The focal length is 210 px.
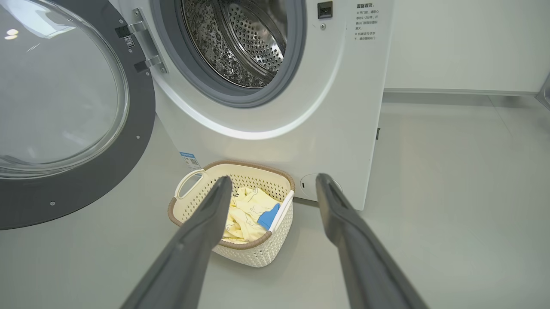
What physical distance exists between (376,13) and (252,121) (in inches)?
12.73

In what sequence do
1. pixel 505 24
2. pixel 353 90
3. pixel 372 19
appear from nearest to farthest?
pixel 372 19, pixel 353 90, pixel 505 24

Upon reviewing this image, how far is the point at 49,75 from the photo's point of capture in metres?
0.367

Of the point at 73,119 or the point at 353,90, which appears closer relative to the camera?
the point at 353,90

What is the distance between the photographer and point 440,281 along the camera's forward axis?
418mm

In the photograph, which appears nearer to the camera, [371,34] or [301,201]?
[371,34]

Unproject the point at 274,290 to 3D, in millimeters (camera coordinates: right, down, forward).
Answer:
(2, 298, 457)

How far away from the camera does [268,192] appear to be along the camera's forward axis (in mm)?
598

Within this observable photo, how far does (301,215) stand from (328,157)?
8.33 inches

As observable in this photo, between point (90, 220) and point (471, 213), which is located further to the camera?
point (90, 220)

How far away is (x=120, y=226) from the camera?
0.681m

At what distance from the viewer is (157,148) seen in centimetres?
103.0

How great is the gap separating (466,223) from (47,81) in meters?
0.933

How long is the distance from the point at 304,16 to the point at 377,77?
0.484ft

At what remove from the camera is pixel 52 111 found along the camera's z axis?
0.388 meters

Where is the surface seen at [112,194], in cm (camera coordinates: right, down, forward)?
(-62.1, 15.9, 81.2)

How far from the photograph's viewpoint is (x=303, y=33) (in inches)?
13.64

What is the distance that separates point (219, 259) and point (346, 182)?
0.365 meters

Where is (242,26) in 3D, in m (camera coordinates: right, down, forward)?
(-0.099, -0.404, 0.678)

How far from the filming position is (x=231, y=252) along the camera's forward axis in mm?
423

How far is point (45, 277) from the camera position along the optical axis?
1.892 feet

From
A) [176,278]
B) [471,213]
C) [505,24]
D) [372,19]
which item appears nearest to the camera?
[176,278]

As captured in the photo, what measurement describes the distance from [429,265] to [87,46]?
2.695ft
